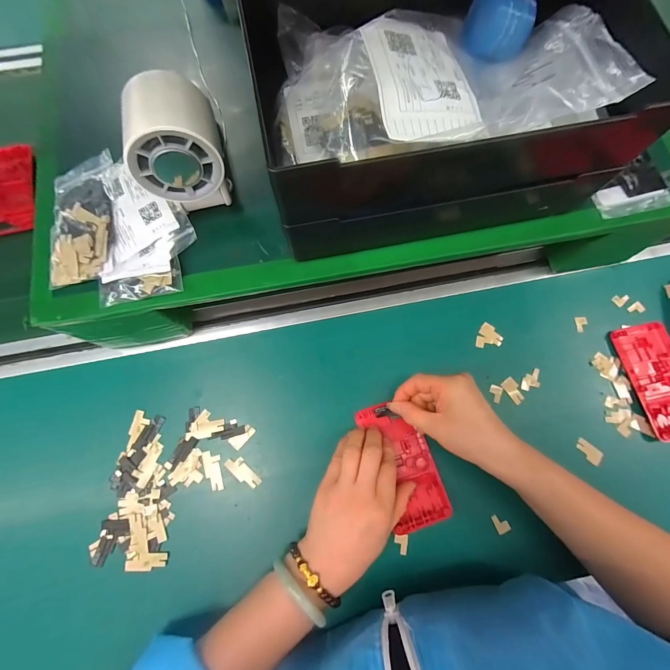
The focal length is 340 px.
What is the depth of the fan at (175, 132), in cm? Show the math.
Opposite edges: (175, 72), (175, 202)
True span ≈ 9.8 cm
Span in pixels = 202 − 72 = 130 px
Depth = focal length × true span ÷ span in pixels = 340 × 9.8 ÷ 130 = 25.6 cm
